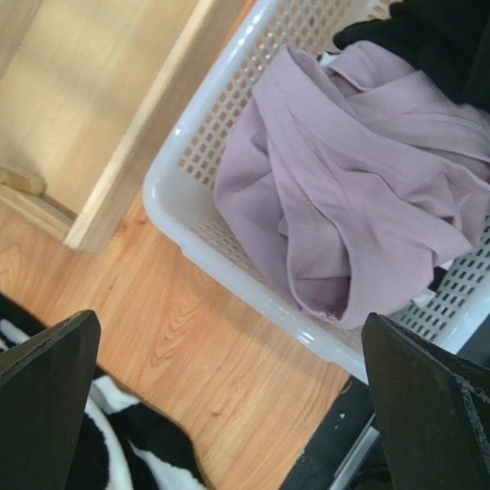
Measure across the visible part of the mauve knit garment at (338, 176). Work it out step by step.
Real size ≈ 19.2 cm
Endpoints: (242, 114), (460, 255)
Size in the image = √((460 - 242)² + (255 - 114)²) = 260 px
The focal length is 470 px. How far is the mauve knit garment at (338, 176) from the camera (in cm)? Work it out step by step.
Distance from the camera = focal length × real size / size in the image = 470 × 19.2 / 260 = 34.7 cm
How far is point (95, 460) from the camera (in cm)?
42.0
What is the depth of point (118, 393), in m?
0.476
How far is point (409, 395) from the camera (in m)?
0.109
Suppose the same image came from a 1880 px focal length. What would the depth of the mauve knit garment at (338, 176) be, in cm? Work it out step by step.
Distance from the camera = focal length × real size / size in the image = 1880 × 19.2 / 260 = 138.8 cm
